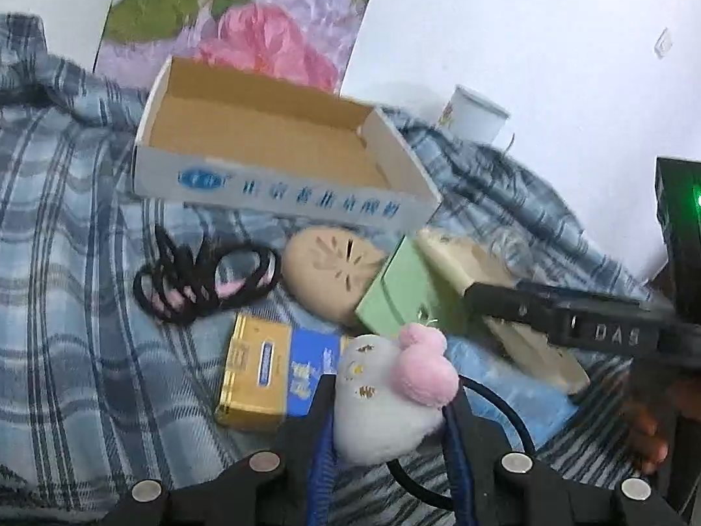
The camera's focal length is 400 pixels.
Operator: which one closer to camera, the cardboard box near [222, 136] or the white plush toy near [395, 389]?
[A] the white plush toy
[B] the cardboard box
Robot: A
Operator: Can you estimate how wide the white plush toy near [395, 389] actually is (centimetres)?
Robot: 3.2 centimetres.
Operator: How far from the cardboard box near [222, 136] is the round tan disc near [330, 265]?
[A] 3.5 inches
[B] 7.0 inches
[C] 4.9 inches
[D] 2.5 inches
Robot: B
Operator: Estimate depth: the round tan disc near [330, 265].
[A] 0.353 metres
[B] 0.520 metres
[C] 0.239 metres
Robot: C
